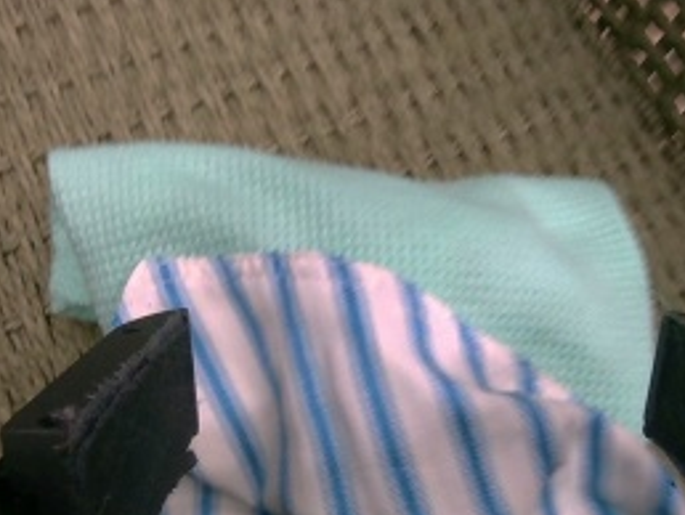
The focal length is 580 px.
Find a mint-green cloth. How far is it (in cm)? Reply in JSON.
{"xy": [513, 245], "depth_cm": 15.9}
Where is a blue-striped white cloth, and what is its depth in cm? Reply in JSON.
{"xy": [412, 489], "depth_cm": 12.8}
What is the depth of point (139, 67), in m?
0.194
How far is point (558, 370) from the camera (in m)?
0.153
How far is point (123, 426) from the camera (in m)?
0.073
